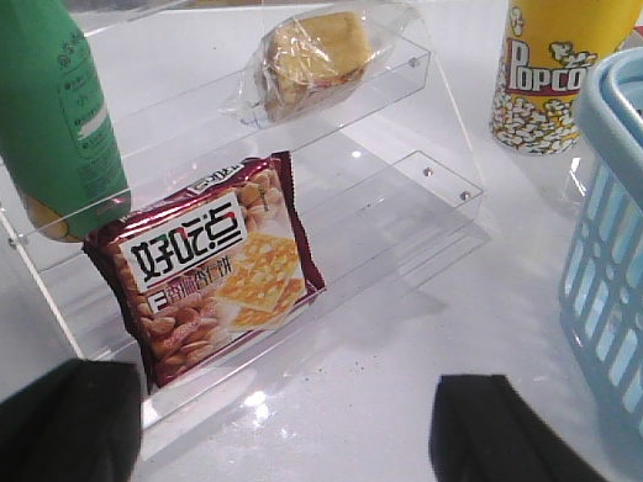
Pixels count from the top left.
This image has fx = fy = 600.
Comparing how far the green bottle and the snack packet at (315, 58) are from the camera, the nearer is the green bottle.
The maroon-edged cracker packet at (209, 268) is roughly 13 cm across.
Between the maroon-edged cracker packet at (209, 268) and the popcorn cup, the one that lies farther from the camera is the popcorn cup.
